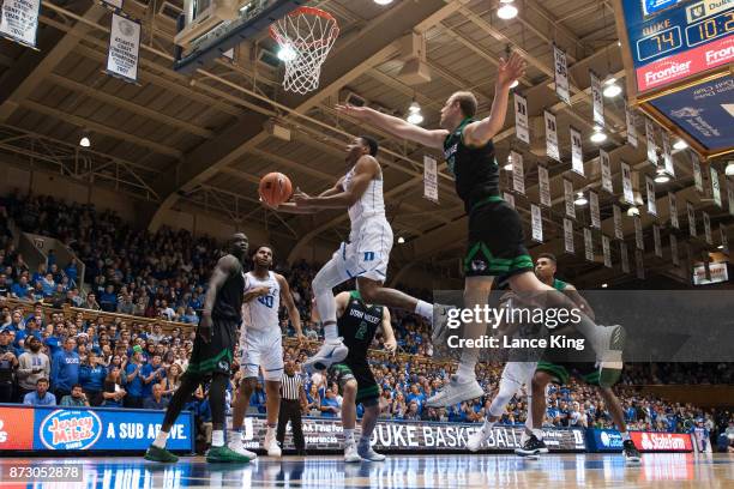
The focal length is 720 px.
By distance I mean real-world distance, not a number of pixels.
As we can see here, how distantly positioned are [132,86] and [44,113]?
2.78m

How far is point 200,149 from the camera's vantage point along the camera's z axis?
2200 centimetres

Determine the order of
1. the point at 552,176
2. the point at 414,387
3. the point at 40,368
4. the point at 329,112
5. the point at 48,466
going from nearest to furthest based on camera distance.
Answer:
the point at 48,466 < the point at 40,368 < the point at 414,387 < the point at 329,112 < the point at 552,176

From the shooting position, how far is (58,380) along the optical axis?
35.5 feet

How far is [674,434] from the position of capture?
20547mm

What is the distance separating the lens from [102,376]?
445 inches

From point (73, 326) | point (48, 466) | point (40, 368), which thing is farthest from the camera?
point (73, 326)

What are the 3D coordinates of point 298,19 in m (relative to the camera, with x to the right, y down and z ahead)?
(-1.26, -4.12, 13.14)

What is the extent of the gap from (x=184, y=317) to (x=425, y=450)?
746 centimetres

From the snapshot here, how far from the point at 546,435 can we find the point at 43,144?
1644 cm

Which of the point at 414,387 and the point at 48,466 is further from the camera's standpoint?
the point at 414,387

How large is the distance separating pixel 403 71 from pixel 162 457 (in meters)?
12.6

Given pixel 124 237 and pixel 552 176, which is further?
pixel 552 176

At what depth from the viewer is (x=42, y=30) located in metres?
16.1

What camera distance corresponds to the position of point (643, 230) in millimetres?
33938

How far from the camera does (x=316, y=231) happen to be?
89.6 feet

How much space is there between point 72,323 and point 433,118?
42.0 ft

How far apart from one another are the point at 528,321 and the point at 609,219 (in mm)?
24925

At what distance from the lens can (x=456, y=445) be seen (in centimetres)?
1468

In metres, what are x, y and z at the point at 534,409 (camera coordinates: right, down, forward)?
(1.76, 1.73, 7.54)

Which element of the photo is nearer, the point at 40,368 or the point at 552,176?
the point at 40,368

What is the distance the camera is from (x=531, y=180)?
2734 cm

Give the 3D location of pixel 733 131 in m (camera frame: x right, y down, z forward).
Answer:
(4.14, -1.28, 8.10)
